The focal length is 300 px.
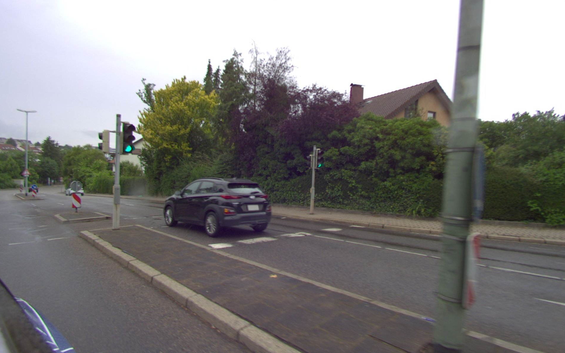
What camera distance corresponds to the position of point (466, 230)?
9.07 meters

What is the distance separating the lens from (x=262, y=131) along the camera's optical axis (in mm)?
18634

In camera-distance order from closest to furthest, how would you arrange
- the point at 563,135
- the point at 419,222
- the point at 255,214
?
the point at 255,214 < the point at 419,222 < the point at 563,135

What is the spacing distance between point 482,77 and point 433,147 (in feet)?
34.2

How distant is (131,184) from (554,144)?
36909mm

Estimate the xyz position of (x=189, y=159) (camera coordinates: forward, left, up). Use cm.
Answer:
(2647, 842, 149)

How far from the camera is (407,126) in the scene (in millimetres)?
12340

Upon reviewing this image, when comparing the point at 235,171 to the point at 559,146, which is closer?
the point at 559,146

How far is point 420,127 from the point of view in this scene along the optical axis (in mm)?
11906

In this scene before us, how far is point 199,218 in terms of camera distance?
8.10 metres

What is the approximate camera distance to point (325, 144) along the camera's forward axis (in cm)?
1518

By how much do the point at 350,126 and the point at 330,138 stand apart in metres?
1.54

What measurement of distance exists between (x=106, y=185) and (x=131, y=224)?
38.9m

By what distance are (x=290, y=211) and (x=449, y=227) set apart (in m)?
5.49

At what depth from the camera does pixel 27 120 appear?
36232mm

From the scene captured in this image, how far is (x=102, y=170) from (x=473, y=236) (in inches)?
2551

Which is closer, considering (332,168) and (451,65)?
(451,65)

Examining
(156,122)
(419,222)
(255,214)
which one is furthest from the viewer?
(156,122)

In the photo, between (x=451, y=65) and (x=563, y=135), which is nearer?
(x=451, y=65)

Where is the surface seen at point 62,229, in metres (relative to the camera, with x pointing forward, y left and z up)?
(8.90, 6.72, -1.58)

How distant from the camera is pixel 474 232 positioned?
29.1 ft

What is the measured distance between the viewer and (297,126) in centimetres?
1560

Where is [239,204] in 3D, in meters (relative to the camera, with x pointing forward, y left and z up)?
(6.93, 1.00, -0.64)
